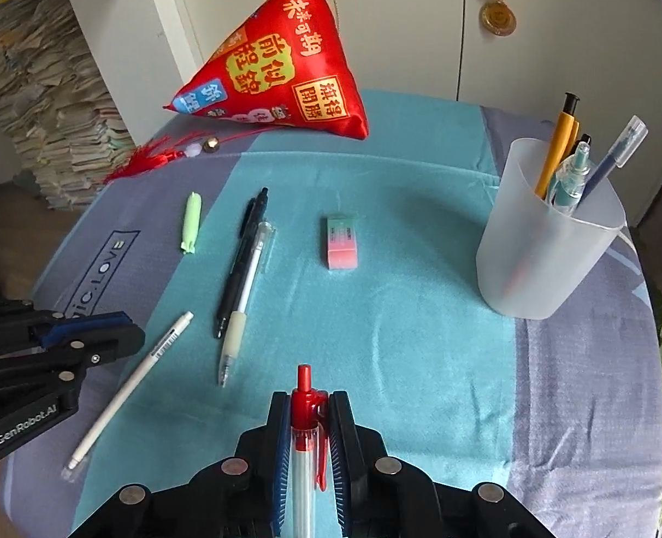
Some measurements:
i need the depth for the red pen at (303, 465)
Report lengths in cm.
10.8 centimetres.

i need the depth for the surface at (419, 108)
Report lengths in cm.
37.3 centimetres.

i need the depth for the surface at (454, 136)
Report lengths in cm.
33.0 centimetres.

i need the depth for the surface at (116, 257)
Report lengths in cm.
26.0 centimetres.

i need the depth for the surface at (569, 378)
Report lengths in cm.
16.8 centimetres.

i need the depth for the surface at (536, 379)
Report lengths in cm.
17.2 centimetres.

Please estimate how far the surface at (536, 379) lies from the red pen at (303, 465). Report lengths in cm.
15.3 centimetres.

